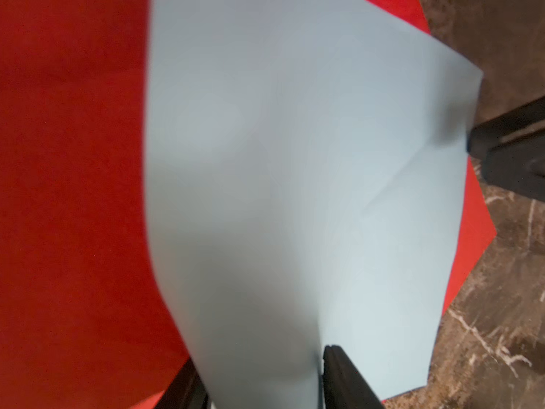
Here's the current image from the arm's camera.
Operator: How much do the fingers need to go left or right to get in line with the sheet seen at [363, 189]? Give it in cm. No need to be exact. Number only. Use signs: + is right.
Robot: 4
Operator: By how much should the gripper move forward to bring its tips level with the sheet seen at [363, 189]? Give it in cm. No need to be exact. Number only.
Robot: 4
